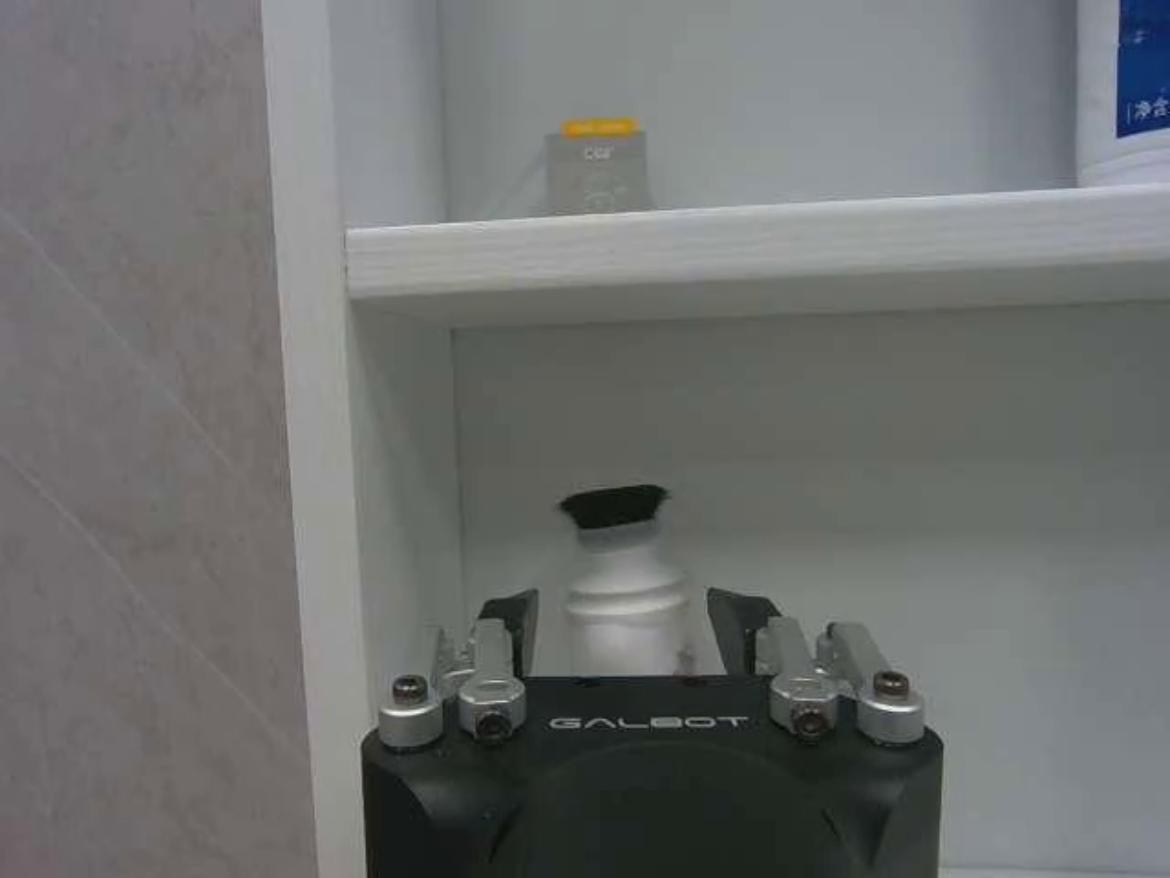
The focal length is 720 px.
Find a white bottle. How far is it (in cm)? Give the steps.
Location: (622, 593)
Opposite edges: (571, 589), (683, 576)
Size in pixels = √((683 - 571)² + (589 - 576)²) = 113 px
Physical size ≈ 3.3 cm
Depth = focal length × physical size / size in pixels = 720 × 3.3 / 113 = 21.0 cm
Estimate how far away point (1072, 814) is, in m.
0.26
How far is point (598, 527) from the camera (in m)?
0.21
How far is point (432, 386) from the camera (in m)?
0.24
